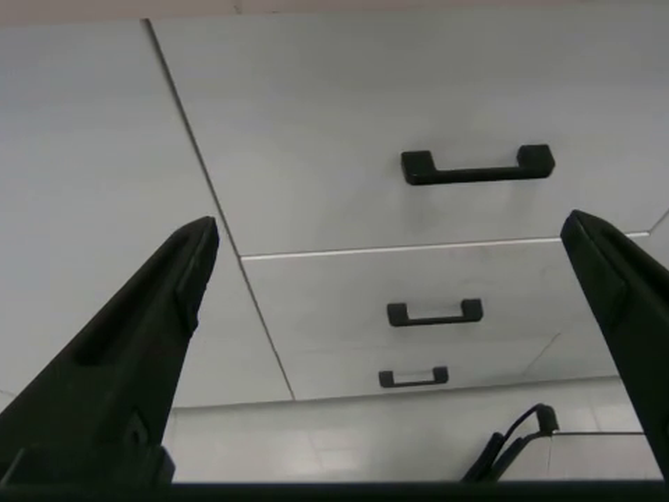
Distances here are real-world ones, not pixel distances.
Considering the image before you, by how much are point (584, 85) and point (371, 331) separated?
345 mm

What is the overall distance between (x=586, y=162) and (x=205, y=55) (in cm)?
26.9

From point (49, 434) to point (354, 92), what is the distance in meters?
0.243

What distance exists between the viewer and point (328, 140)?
302 millimetres

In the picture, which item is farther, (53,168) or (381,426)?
(381,426)

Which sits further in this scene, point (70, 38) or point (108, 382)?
point (70, 38)

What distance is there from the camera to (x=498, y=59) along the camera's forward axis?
10.09 inches

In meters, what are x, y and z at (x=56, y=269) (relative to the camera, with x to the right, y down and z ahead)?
(-0.244, 0.017, 0.411)

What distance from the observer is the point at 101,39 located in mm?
244

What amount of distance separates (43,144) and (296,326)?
0.302 meters

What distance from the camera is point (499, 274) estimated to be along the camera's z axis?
1.452 feet

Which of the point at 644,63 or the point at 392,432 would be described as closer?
the point at 644,63

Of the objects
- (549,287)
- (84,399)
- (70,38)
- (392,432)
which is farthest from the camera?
(392,432)

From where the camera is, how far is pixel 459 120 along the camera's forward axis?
0.292 meters

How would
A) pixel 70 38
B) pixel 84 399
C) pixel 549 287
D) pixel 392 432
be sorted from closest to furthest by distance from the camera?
1. pixel 84 399
2. pixel 70 38
3. pixel 549 287
4. pixel 392 432

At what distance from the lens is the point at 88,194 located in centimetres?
33.8

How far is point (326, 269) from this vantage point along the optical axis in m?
0.430

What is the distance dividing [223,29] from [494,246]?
28.4 centimetres

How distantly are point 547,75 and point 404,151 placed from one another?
0.324 feet

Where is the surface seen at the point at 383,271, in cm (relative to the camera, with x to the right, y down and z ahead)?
(4.8, 1.9, 43.5)

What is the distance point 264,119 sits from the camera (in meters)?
0.287

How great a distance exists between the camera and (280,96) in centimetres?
27.4

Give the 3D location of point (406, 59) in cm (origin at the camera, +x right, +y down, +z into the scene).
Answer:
(4.1, -10.8, 25.5)
